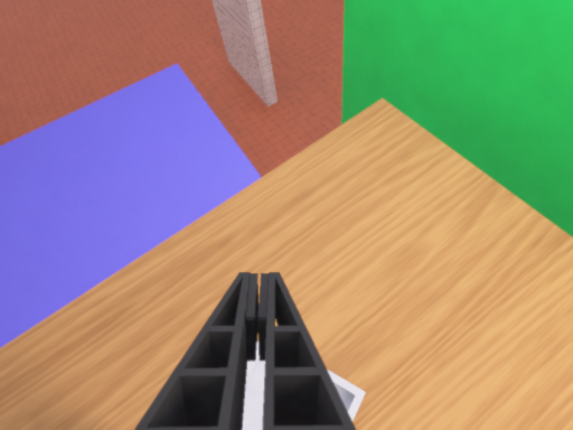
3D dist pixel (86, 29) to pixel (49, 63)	0.34 m
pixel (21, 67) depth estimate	2.29 m
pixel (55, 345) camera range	0.42 m
